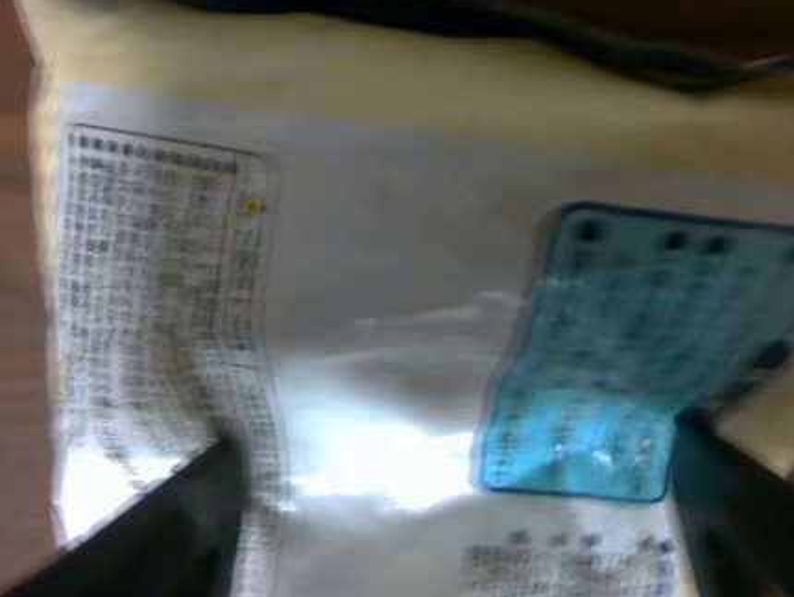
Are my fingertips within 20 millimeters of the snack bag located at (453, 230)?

no

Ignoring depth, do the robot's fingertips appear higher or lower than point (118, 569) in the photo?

higher

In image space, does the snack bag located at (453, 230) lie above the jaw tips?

yes

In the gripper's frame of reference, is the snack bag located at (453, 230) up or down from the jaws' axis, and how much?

up: 38 millimeters

